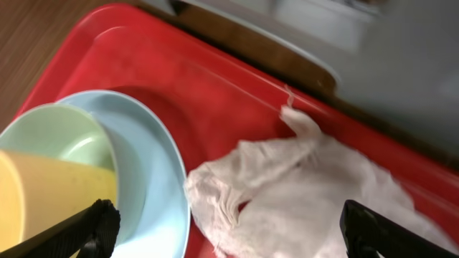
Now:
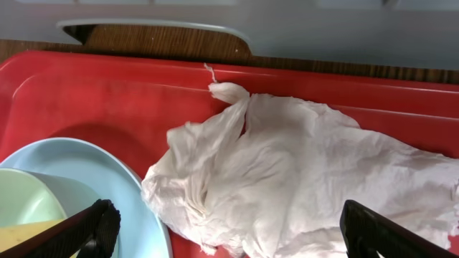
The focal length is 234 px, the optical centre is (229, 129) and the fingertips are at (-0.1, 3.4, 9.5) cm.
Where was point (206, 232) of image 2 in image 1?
[226, 239]
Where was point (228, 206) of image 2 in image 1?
[257, 227]
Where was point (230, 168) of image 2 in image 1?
[275, 195]
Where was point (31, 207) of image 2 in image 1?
[76, 144]
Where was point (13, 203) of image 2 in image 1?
[66, 136]
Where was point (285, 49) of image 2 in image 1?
[370, 104]
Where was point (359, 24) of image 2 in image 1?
out of view
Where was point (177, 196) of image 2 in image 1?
[212, 194]
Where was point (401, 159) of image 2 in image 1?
out of view
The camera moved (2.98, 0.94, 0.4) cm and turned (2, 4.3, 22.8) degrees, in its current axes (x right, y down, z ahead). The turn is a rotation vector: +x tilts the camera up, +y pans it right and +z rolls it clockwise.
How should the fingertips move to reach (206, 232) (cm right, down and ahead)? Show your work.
In image 1: (226, 239)
Lens distortion: small
Corrected for the turn = (226, 239) rotated by (-2, -4.3, -22.8) degrees = (254, 244)
Parallax in x = 254 - 206 = 48 px
Pixels from centre = 254 - 229 = 25 px
Depth = (focal length * move right - pixels from centre * move ahead) / parallax = (234 * 2.98 - 25 * 0.4) / 48 = (697.32 - 10) / 48 = 687.32 / 48 = 14.3 cm
Right of the camera = (x - centre x) * depth / focal length = (206 - 229) * 14.3 / 234 = -1.4 cm
Down from the camera = (y - centre y) * depth / focal length = (232 - 129) * 14.3 / 234 = 6.3 cm
From the fingertips = (right, down, depth) - fingertips = (-1.4, 6.3, 14.3) - (-0.1, 3.4, 9.5) = (-1.3, 2.9, 4.8) cm
Between the fingers? no
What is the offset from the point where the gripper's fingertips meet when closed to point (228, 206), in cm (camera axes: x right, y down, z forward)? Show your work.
In image 1: (257, 227)
Lens distortion: small
Corrected for the turn = (257, 227) rotated by (-2, -4.3, -22.8) degrees = (277, 220)
Parallax in x = 277 - 228 = 49 px
Pixels from centre = 277 - 229 = 48 px
Depth = (focal length * move right - pixels from centre * move ahead) / parallax = (234 * 2.98 - 48 * 0.4) / 49 = (697.32 - 19.2) / 49 = 678.12 / 49 = 13.8 cm
Right of the camera = (x - centre x) * depth / focal length = (228 - 229) * 13.8 / 234 = -0.1 cm
Down from the camera = (y - centre y) * depth / focal length = (206 - 129) * 13.8 / 234 = 4.5 cm
From the fingertips = (right, down, depth) - fingertips = (-0.1, 4.5, 13.8) - (-0.1, 3.4, 9.5) = (0.0, 1.1, 4.3) cm
Between the fingers? no
